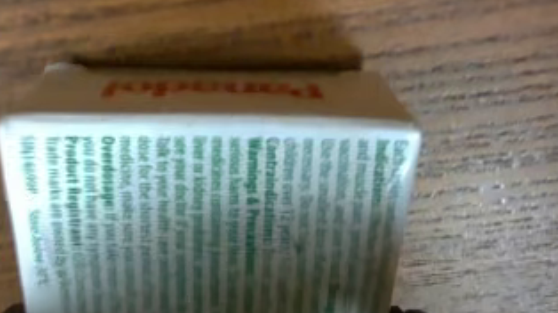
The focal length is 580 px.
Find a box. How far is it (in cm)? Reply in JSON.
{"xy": [205, 246], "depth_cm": 7.2}
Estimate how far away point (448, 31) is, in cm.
9.1
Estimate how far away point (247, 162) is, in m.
0.068
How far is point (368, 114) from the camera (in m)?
0.068
